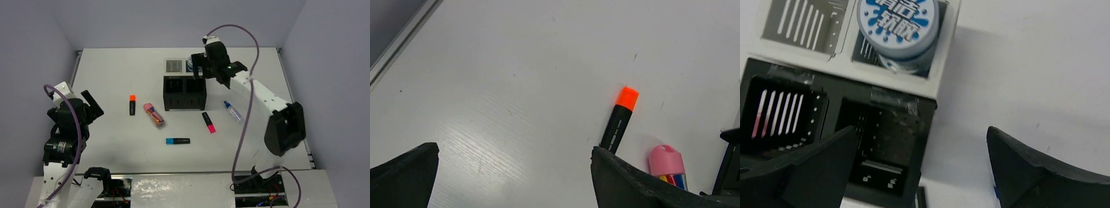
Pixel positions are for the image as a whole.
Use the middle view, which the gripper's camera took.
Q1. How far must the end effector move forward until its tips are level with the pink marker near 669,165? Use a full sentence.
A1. Along where the gripper points, the separation between its tips and the pink marker near 669,165 is 108 millimetres.

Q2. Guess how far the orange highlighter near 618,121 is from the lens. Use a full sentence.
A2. Looking through the camera, the orange highlighter near 618,121 is about 400 millimetres away.

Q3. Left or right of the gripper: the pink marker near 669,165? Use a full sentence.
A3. Relative to the end effector, the pink marker near 669,165 falls on the right.

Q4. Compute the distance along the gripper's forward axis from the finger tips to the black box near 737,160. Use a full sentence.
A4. Along the gripper's pointing direction, the black box near 737,160 lies ahead of the fingertips by 124 millimetres.

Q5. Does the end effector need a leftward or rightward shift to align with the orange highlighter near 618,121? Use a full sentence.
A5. The side of the gripper that the orange highlighter near 618,121 is on is the right.

